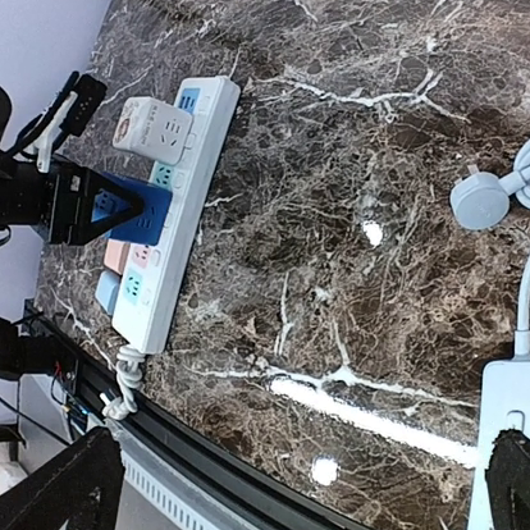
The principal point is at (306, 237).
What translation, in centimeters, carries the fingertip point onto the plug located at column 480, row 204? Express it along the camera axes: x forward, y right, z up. (16.0, 10.7, 7.3)
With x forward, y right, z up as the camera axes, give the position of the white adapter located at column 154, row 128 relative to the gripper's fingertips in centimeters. (30.6, -14.7, 15.8)
